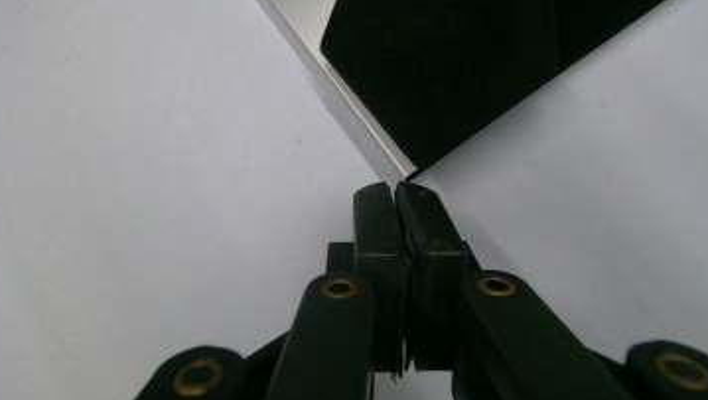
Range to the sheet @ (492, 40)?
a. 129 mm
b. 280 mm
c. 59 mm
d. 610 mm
a
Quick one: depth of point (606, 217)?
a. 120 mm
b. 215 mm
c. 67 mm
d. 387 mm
a
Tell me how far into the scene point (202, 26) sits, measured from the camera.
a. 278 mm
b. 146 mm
b
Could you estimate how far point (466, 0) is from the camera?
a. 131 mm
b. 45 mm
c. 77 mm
a
